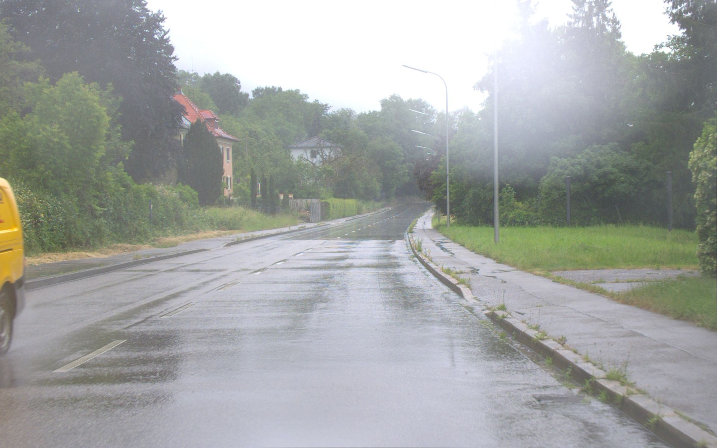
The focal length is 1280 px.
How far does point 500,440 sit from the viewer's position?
28.4ft

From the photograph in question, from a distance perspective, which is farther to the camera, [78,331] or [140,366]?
[78,331]

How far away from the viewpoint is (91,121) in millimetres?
40573

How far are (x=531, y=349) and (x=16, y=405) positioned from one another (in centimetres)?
632

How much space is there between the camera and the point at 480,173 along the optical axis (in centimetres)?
7502

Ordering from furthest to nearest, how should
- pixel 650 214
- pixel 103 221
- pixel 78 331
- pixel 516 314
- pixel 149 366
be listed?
pixel 650 214 > pixel 103 221 > pixel 516 314 > pixel 78 331 > pixel 149 366

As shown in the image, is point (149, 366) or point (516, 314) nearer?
point (149, 366)

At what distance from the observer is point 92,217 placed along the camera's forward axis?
42.3 metres

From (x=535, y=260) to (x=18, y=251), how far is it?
16.7 metres

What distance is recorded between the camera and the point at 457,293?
907 inches

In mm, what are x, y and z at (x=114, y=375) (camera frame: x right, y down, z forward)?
(-2167, 1387, 11483)

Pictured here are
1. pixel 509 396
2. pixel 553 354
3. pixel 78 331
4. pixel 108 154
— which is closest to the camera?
pixel 509 396

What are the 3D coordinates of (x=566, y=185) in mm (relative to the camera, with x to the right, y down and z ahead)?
(10563, -1680, 64241)

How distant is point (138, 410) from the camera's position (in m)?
9.64

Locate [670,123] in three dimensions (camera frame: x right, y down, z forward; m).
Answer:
(14.64, -4.45, 59.60)

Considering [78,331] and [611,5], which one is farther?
[611,5]

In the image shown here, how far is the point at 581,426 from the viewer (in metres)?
9.01

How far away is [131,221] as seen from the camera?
48921mm

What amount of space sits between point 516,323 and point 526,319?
23 cm

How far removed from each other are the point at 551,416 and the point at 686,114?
50.1 meters

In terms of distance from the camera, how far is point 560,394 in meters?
10.5

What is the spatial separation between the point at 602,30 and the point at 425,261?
41.2 meters

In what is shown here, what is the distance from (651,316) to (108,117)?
27.1 meters
